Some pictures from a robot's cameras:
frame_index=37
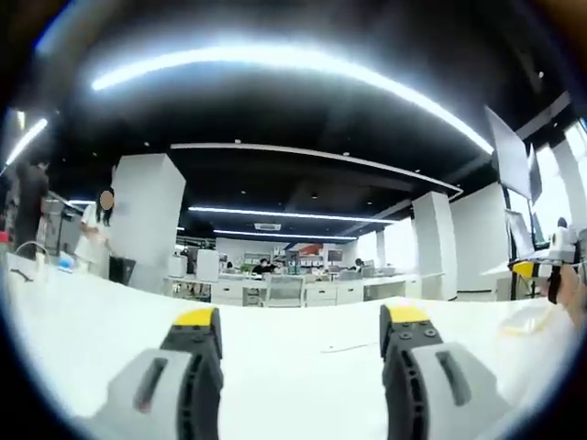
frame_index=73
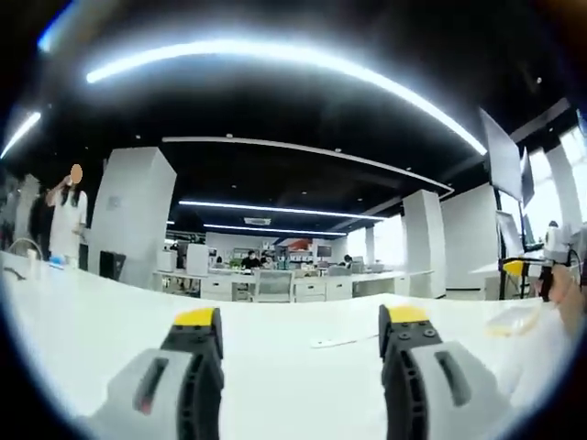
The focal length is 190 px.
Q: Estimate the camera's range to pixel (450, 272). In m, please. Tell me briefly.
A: Somewhere near 3.54 metres.
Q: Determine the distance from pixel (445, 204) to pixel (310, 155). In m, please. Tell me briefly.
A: About 3.89 metres apart.
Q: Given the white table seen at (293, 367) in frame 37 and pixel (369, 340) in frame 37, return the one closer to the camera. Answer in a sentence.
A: The white table seen at (293, 367) in frame 37 is nearer the lens.
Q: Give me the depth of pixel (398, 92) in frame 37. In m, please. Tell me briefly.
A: Maybe 1.50 metres.
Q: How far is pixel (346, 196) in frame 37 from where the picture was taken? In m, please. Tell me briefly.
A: 4.22 metres from the camera.
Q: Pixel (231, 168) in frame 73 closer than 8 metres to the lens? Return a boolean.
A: True
